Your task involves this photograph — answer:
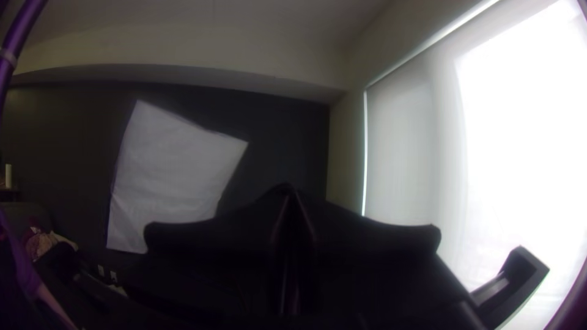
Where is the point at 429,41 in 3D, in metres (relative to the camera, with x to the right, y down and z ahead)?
(0.609, -0.445, 0.722)

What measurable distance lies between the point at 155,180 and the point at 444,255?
3.623 ft

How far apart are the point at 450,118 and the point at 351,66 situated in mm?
898

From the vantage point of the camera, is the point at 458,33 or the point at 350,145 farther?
the point at 350,145

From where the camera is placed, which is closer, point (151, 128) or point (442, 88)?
point (151, 128)

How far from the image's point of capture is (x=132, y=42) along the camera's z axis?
1204 millimetres

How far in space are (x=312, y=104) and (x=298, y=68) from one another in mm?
365

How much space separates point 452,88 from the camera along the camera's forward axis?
0.641 meters

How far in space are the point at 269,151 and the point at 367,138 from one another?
28.60 inches

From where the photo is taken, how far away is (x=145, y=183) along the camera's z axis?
58.2 centimetres

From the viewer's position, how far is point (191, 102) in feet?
5.058

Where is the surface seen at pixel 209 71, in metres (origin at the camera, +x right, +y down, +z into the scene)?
(-0.603, -0.492, 1.357)

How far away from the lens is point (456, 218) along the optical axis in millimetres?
559

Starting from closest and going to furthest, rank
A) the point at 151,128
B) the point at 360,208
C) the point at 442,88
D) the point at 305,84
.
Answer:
the point at 151,128 < the point at 442,88 < the point at 360,208 < the point at 305,84

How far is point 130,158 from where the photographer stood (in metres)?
0.514

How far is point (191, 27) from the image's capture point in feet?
4.244

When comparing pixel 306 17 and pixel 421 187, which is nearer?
pixel 421 187

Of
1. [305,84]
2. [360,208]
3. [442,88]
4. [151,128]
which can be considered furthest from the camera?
[305,84]

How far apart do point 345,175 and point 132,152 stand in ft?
4.041

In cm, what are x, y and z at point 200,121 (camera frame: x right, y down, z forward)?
(-72.9, -14.3, 153.0)

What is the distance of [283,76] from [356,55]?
53.8 cm

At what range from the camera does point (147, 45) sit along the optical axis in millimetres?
1227

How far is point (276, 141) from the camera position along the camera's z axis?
1.597 meters
